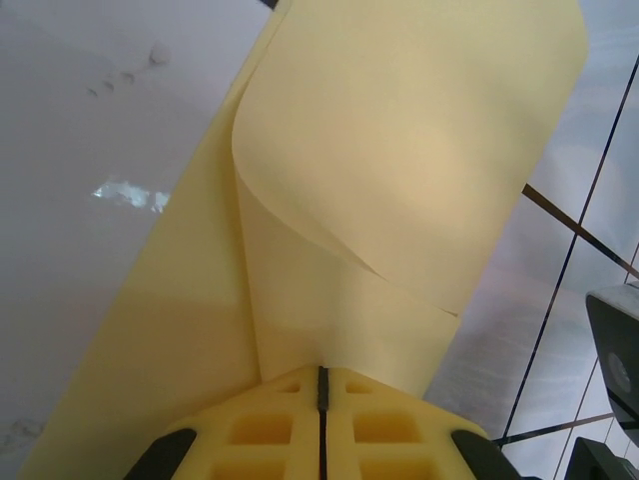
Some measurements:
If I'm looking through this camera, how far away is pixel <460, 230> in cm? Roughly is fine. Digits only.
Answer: 12
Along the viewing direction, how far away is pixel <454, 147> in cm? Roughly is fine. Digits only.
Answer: 11
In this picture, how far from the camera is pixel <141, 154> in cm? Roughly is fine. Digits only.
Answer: 6
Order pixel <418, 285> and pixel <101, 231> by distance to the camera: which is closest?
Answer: pixel <101, 231>
